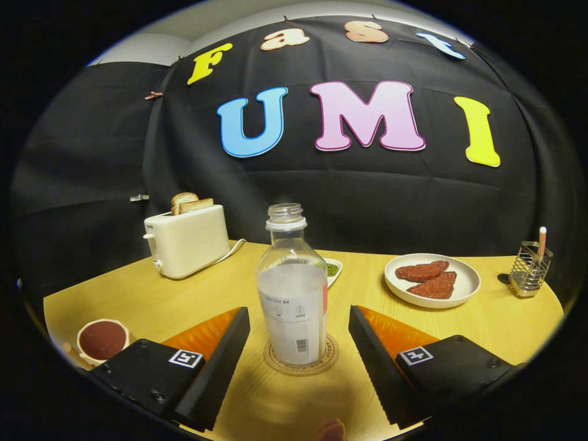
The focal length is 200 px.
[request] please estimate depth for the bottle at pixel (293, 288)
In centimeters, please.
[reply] Roughly 12.8cm.
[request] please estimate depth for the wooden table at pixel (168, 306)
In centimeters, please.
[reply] Roughly 29.3cm.
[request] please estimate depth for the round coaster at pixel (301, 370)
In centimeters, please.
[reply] Roughly 15.4cm.
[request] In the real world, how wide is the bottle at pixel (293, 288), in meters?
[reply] Roughly 0.051m.
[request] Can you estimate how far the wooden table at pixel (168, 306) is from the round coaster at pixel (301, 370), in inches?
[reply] Roughly 11.5in.
